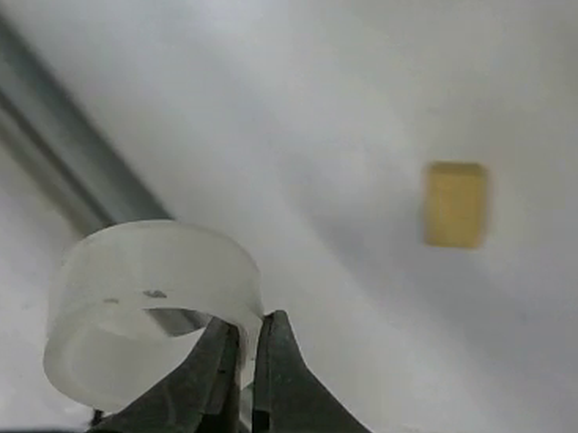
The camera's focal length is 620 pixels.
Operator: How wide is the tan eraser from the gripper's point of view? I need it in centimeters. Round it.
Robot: About 2 centimetres.
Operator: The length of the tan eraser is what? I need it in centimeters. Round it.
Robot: It's about 3 centimetres long.
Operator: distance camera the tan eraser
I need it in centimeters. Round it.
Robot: I'd say 24 centimetres.
